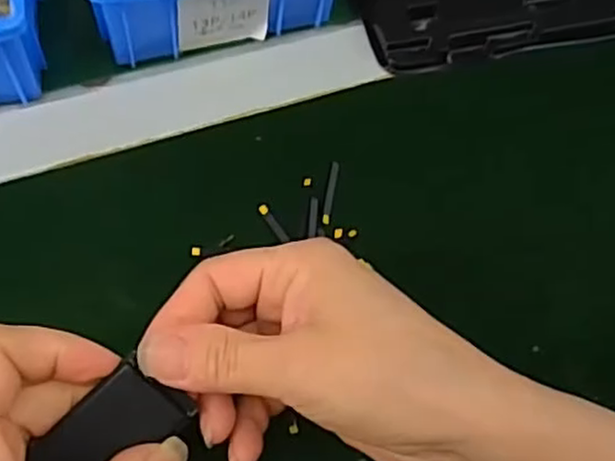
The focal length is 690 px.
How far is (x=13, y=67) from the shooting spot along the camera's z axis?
322mm

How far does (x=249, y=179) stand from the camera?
33.6 cm

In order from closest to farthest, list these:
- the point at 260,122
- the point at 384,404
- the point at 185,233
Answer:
the point at 384,404 < the point at 185,233 < the point at 260,122

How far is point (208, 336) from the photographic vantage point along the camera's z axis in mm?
226

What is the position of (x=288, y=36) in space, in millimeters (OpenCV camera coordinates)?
(-11, -109, 382)

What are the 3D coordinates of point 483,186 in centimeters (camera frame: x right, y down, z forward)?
(8.7, -2.2, 34.8)

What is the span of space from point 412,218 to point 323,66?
10.3cm

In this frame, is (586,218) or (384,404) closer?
(384,404)

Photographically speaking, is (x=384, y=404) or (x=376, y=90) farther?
(x=376, y=90)

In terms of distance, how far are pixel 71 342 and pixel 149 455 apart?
4.7 cm

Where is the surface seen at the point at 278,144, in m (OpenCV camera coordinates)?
(-0.016, -0.044, 0.348)

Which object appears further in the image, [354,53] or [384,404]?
[354,53]

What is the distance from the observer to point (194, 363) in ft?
0.734

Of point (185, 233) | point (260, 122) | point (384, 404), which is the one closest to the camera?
point (384, 404)

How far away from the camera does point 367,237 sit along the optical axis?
0.326 meters

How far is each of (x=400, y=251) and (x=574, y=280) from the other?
0.081 m

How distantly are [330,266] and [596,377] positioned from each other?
15.7cm

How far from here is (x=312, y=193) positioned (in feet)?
1.097

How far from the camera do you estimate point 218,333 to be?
0.227 meters

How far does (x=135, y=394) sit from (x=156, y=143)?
14.5 cm

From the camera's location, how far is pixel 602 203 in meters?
0.348

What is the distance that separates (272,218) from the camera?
0.327 metres

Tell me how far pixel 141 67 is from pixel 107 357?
195 millimetres
